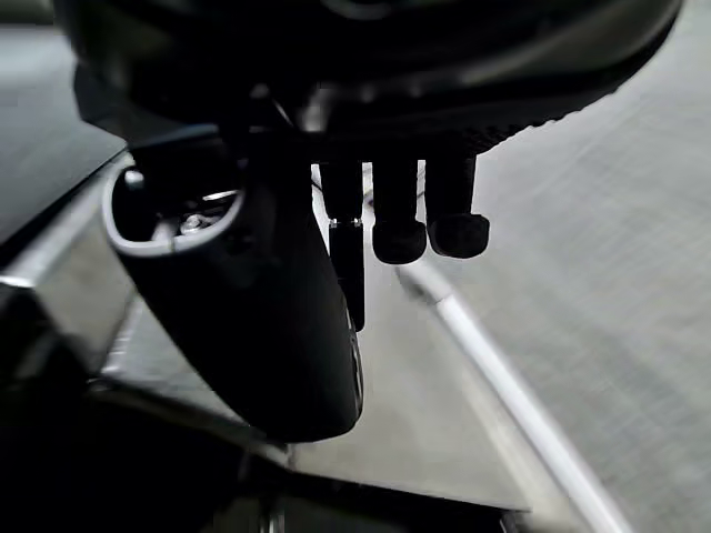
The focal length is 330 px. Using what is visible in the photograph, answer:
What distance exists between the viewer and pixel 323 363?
86mm

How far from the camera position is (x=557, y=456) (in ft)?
1.714

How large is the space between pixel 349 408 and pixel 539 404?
0.622m

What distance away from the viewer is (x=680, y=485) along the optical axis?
43.1 centimetres

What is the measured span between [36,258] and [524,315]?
75.3 cm

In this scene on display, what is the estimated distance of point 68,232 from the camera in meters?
0.166

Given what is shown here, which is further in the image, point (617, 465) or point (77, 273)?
point (617, 465)

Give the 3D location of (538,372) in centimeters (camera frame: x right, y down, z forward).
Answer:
(33.3, 18.9, 63.3)

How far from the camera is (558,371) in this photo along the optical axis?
2.006ft

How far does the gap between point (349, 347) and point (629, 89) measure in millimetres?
1133

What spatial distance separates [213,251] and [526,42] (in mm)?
54

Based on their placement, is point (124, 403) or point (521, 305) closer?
point (124, 403)

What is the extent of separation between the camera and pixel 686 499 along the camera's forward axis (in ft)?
1.381

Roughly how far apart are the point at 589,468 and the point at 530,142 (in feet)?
2.834

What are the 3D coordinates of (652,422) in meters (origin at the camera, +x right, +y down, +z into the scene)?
(0.427, 0.221, 0.487)

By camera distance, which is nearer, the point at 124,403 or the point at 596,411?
the point at 124,403

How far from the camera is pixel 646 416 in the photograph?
0.496 m

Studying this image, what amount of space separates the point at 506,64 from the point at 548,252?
0.811 metres

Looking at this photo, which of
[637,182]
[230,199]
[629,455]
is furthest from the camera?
[637,182]

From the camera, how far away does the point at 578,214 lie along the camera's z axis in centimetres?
75.3

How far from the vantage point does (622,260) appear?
63.6 cm

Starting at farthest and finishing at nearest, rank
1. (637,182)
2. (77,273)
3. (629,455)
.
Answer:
(637,182)
(629,455)
(77,273)

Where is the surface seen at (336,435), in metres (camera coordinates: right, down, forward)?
(-0.008, 0.053, 0.108)
